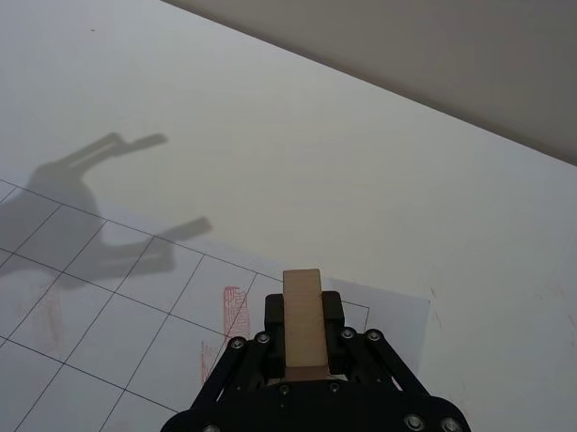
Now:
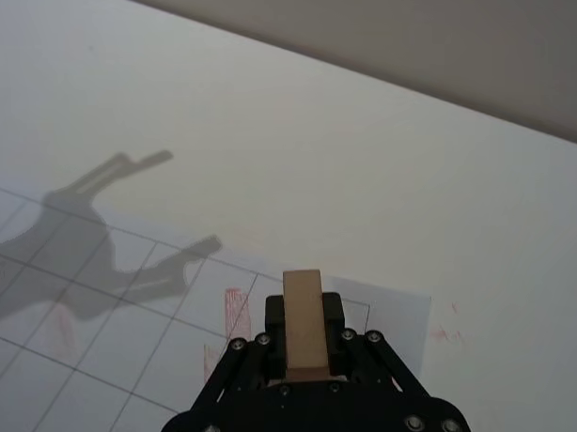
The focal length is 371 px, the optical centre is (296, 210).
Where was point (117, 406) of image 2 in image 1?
[109, 402]
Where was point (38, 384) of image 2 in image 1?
[24, 378]
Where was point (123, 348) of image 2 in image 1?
[116, 343]
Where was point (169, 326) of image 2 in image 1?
[165, 321]
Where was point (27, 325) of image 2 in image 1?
[13, 316]
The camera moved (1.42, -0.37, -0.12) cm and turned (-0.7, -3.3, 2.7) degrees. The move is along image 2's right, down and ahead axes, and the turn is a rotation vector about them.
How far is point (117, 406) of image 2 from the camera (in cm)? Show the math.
In image 1: (109, 402)
Lens distortion: small
Corrected for the turn = (109, 402) rotated by (0.7, 3.3, -2.7) degrees = (145, 399)
Shift in x = 145 - 117 = 28 px
Pixels from centre = 145 - 296 = -151 px
Depth = (focal length * move right - pixels from centre * move ahead) / shift = (371 * 1.42 - (-151) * (-0.12)) / 28 = (526.82 - 18.12) / 28 = 508.7 / 28 = 18.2 cm
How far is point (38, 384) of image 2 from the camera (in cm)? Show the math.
In image 1: (24, 378)
Lens distortion: small
Corrected for the turn = (24, 378) rotated by (0.7, 3.3, -2.7) degrees = (65, 378)
Shift in x = 65 - 38 = 27 px
Pixels from centre = 65 - 296 = -231 px
Depth = (focal length * move right - pixels from centre * move ahead) / shift = (371 * 1.42 - (-231) * (-0.12)) / 27 = (526.82 - 27.72) / 27 = 499.1 / 27 = 18.5 cm
